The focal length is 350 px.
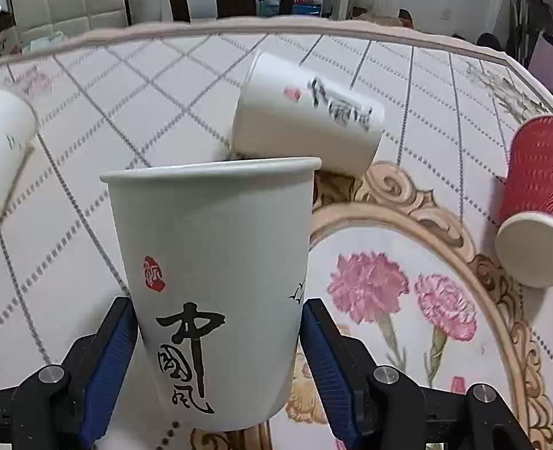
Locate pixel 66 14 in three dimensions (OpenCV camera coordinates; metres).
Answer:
(-0.653, -0.694, 0.843)

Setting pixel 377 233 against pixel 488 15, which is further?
pixel 488 15

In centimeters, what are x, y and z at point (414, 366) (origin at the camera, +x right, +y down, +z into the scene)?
(7.6, 7.5, 16.9)

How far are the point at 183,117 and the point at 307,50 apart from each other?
186 millimetres

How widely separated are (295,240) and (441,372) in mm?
138

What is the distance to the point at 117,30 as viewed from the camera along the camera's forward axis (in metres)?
0.37

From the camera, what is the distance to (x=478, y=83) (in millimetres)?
389

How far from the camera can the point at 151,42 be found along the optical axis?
35.3 centimetres

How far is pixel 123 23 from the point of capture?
3.055 ft

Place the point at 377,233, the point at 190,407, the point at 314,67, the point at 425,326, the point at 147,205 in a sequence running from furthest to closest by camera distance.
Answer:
the point at 314,67
the point at 377,233
the point at 425,326
the point at 190,407
the point at 147,205

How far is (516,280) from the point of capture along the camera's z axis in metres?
0.21

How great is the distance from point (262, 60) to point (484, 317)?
211 mm

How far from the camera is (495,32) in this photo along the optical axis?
229.1 cm

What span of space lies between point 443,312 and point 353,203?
0.09 meters

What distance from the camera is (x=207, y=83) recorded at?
0.30 meters

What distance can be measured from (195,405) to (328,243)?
130 millimetres

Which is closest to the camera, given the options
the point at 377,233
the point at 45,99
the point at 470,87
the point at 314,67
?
the point at 377,233

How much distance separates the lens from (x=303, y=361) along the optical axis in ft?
0.55

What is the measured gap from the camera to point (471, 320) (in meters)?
0.19

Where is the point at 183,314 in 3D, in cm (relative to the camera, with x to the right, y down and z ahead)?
(-2.4, 2.4, 8.9)

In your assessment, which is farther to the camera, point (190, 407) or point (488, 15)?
point (488, 15)

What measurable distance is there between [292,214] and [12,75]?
0.42 meters

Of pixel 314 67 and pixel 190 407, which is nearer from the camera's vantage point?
pixel 190 407
